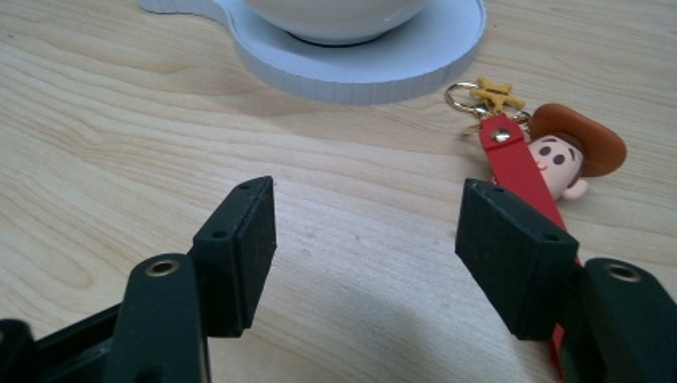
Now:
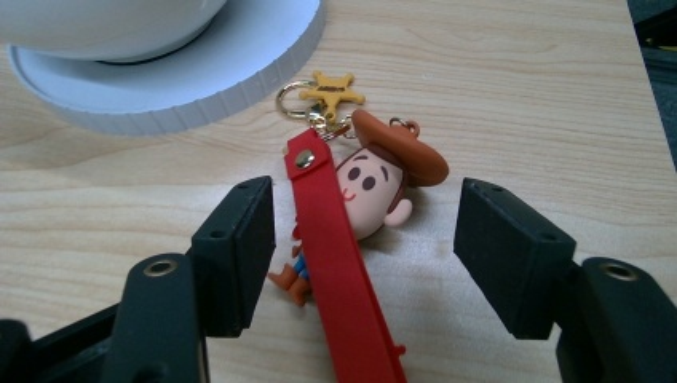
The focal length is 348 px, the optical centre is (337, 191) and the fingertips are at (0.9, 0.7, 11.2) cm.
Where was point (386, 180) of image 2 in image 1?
[573, 160]
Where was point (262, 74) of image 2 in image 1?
[442, 70]
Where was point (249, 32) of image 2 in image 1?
[427, 38]
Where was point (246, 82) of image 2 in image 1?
[430, 74]
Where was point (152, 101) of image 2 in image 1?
[349, 77]
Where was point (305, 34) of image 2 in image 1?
[475, 46]
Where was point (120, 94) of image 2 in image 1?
[322, 67]
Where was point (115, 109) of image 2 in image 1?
[322, 77]
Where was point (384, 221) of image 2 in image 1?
[562, 193]
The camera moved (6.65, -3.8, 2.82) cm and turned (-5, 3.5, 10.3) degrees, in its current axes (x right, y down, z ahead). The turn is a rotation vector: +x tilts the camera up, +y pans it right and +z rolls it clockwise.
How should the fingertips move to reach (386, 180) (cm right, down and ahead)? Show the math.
In image 1: (573, 160)
Lens distortion: small
Without the rotation = (573, 160) rotated by (5, -3.5, -10.3) degrees = (535, 92)
Parallax in x = 535 - 386 = 149 px
Pixels from centre = 535 - 337 = 198 px
Depth = (focal length * move right - pixels from centre * move ahead) / parallax = (348 * 6.65 - 198 * 2.82) / 149 = (2314.2 - 558.36) / 149 = 1755.84 / 149 = 11.8 cm
Right of the camera = (x - centre x) * depth / focal length = (386 - 337) * 11.8 / 348 = 1.7 cm
Down from the camera = (y - centre y) * depth / focal length = (180 - 191) * 11.8 / 348 = -0.4 cm
From the fingertips = (right, down, depth) - fingertips = (1.7, -0.4, 11.8) - (0.9, 0.7, 11.2) = (0.8, -1.1, 0.6) cm
Would closing now pinch that exact spot? maybe
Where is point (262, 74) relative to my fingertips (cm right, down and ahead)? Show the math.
In image 1: (442, 70)
Lens distortion: small
Without the rotation = (442, 70) rotated by (5, -3.5, -10.3) degrees = (396, 21)
Parallax in x = 396 - 262 = 134 px
Pixels from centre = 396 - 337 = 59 px
Depth = (focal length * move right - pixels from centre * move ahead) / parallax = (348 * 6.65 - 59 * 2.82) / 134 = (2314.2 - 166.38) / 134 = 2147.82 / 134 = 16.0 cm
Right of the camera = (x - centre x) * depth / focal length = (262 - 337) * 16.0 / 348 = -3.4 cm
Down from the camera = (y - centre y) * depth / focal length = (74 - 191) * 16.0 / 348 = -5.4 cm
From the fingertips = (right, down, depth) - fingertips = (-3.4, -5.4, 16.0) - (0.9, 0.7, 11.2) = (-4.3, -6.1, 4.8) cm
Would closing now pinch that exact spot? no
